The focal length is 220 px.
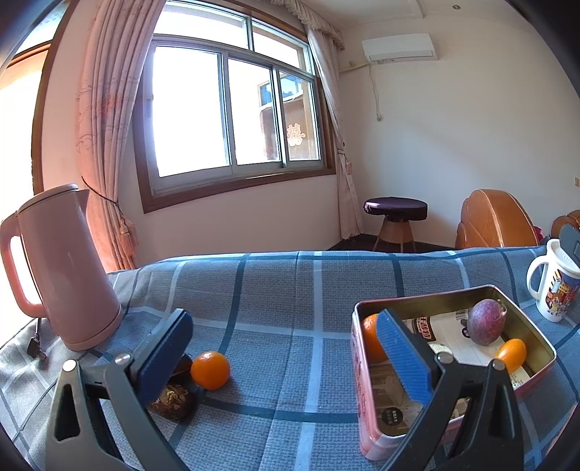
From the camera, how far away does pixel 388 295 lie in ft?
0.804

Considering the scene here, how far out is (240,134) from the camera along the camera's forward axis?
1.364 metres

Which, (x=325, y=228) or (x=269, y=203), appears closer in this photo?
(x=269, y=203)

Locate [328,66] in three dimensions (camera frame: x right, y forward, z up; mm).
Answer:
(442, 1614, 1788)

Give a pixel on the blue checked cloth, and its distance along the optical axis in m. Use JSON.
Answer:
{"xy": [290, 290], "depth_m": 0.274}

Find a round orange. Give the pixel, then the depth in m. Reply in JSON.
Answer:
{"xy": [369, 337], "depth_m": 0.173}

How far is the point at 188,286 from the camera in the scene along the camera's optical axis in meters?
0.293

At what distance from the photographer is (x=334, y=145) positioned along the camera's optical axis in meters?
2.068

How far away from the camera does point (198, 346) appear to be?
229 mm

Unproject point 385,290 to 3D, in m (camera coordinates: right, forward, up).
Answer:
(0.125, 0.248, -0.052)

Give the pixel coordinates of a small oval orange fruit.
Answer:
[511, 350]

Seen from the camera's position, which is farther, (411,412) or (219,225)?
(219,225)

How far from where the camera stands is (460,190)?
164.4 centimetres

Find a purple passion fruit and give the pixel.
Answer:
[485, 325]

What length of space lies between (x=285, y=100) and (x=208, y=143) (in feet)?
3.009

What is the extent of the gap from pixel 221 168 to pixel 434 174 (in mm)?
1993

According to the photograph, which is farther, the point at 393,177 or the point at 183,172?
the point at 393,177

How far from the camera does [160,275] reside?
0.313 metres

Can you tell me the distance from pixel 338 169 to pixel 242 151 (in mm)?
1138

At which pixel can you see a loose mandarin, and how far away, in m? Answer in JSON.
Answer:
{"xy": [210, 369], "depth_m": 0.168}

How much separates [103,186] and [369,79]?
100.89 inches

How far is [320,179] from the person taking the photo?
6.506 feet
